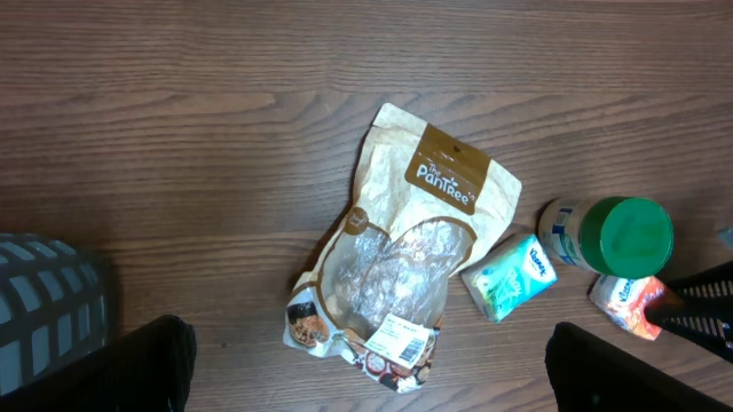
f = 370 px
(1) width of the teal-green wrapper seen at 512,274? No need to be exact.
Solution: Somewhere near 5 cm.
